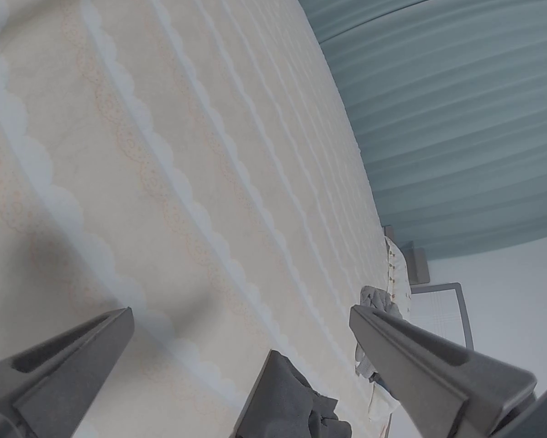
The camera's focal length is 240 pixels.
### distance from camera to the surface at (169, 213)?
Roughly 15.0 cm from the viewpoint.

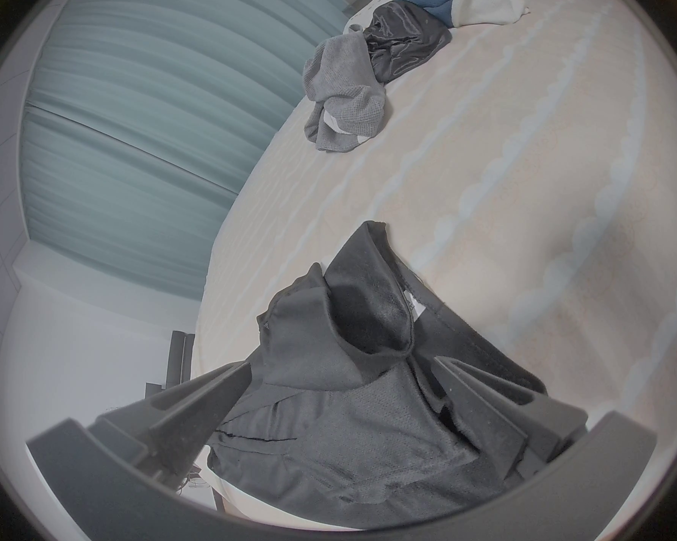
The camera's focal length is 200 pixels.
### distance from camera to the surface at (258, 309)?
Roughly 31.9 cm from the viewpoint.

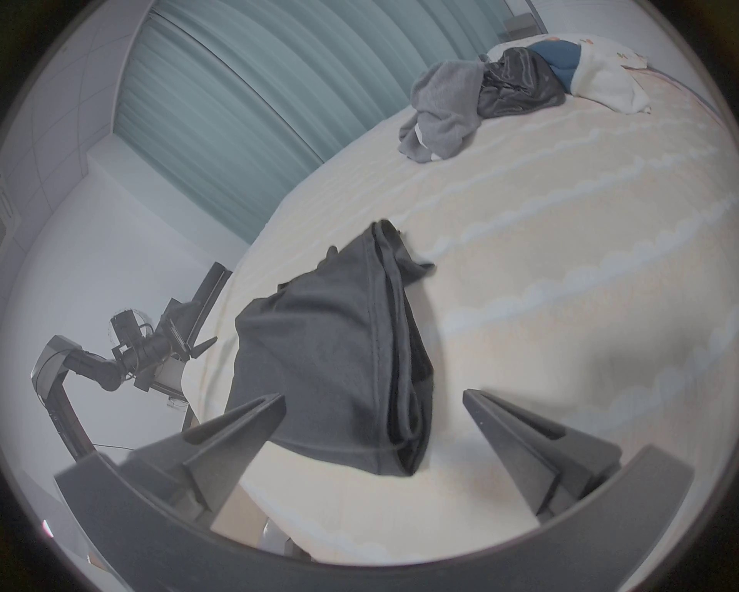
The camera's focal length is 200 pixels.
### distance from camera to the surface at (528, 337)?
Roughly 9.4 cm from the viewpoint.

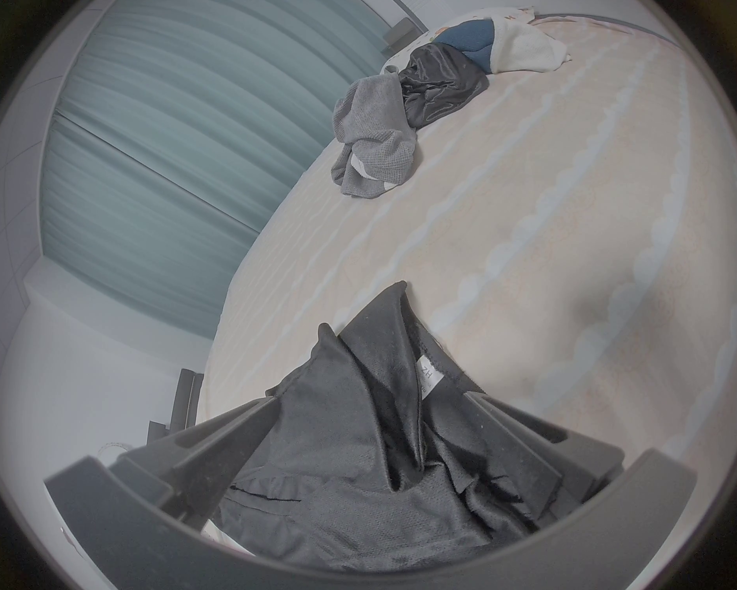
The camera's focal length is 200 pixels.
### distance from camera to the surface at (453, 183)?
Roughly 17.6 cm from the viewpoint.

